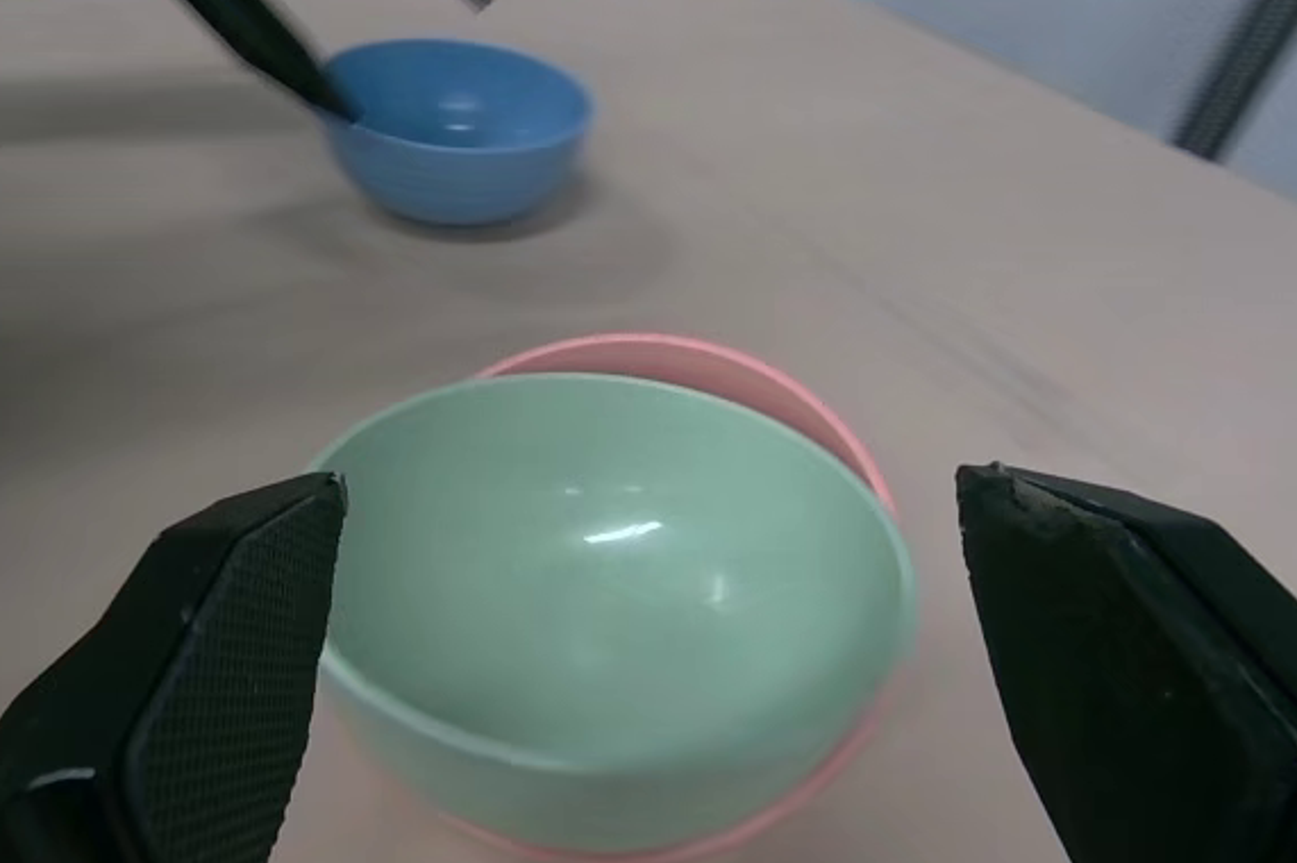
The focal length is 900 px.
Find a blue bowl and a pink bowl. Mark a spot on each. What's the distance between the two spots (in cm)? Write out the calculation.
Blue bowl: at (471, 130), depth ≈ 46.5 cm
Pink bowl: at (703, 366), depth ≈ 26.7 cm
Gap in the image plane ≈ 15.9 cm
Depth gap = 46.5 - 26.7 = 19.8 cm
Distance = sqrt(gap in the image plane^2 + depth gap^2) = sqrt(15.9^2 + 19.8^2) = 25.4 cm
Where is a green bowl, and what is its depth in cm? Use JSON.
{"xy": [621, 605], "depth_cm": 24.6}
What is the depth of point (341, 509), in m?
0.098
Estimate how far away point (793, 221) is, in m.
0.469
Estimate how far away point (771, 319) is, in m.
0.392
